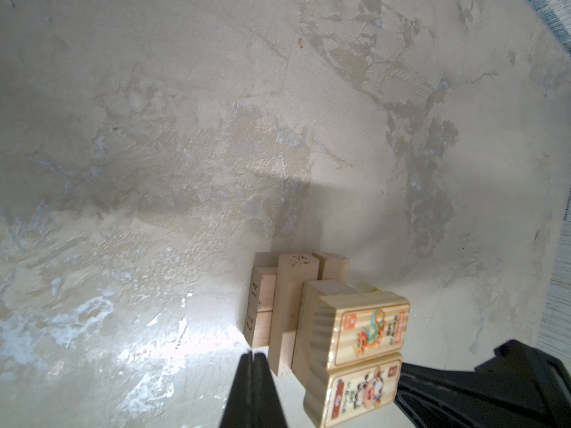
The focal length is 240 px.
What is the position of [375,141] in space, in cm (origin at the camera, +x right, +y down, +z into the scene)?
(7.9, -6.2, 22.8)

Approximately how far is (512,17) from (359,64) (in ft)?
0.928

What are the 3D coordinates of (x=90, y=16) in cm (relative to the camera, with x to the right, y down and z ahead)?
(-9.5, -9.1, 10.3)

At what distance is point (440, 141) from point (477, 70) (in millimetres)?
100

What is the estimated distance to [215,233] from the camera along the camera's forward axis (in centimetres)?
15.5

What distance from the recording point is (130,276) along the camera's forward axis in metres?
0.129

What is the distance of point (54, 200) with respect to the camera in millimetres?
105

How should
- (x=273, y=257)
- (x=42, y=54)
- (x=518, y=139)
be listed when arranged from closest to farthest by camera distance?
(x=42, y=54), (x=273, y=257), (x=518, y=139)

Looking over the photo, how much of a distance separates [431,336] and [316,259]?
10.27 inches

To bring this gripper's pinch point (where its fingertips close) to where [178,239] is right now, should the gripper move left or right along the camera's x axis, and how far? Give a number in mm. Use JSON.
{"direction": "left", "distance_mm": 53}

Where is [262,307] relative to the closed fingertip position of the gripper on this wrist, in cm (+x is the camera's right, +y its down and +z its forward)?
(-0.4, 1.2, 7.2)

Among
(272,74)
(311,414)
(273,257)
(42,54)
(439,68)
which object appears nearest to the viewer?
(42,54)

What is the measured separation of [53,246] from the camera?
0.107m

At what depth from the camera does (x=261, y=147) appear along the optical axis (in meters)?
0.165

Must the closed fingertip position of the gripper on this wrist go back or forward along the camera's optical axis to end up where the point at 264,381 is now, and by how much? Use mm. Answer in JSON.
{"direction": "back", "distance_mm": 20}

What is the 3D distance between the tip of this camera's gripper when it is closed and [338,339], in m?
0.048

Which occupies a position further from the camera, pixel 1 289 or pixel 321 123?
pixel 321 123

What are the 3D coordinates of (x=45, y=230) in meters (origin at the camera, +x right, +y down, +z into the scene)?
(-0.119, 0.008, 0.105)

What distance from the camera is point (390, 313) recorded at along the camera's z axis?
143 mm

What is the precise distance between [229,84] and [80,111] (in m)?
0.082

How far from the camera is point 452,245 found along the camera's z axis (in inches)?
13.13

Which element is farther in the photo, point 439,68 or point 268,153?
point 439,68

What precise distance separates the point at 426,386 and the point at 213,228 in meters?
0.162

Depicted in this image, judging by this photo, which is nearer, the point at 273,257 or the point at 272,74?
the point at 272,74

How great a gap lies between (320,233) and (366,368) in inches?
3.69

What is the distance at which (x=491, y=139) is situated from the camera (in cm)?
35.3

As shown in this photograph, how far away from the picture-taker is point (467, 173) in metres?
0.330
